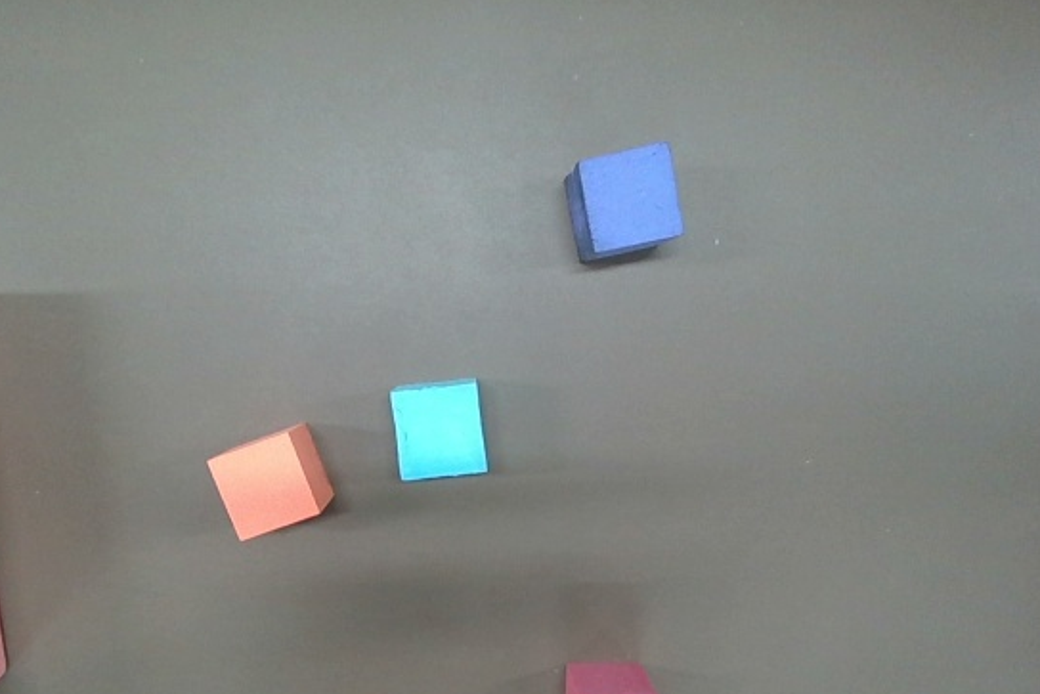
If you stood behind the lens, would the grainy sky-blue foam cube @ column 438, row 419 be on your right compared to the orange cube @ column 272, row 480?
Yes.
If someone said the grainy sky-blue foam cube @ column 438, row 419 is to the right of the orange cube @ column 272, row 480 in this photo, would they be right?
Yes.
